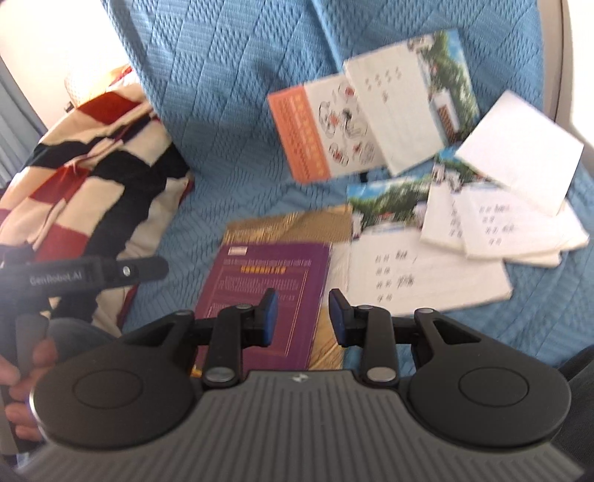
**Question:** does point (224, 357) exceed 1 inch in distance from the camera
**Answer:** Yep.

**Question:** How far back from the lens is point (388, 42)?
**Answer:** 11.5 inches.

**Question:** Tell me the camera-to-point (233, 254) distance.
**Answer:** 12.9 inches.

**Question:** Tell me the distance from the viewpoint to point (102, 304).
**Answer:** 12.5 inches.

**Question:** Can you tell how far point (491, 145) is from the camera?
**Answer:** 11.6 inches.

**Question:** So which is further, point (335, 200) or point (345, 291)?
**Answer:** Point (335, 200).

